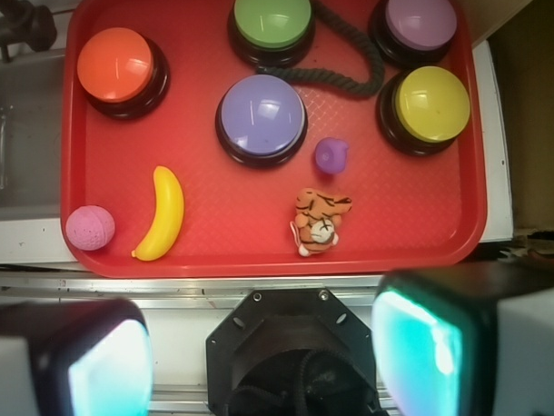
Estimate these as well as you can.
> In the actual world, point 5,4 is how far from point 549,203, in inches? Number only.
22.4
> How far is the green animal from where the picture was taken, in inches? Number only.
No green animal visible.
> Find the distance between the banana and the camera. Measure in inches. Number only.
10.3
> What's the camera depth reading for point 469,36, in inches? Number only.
11.7
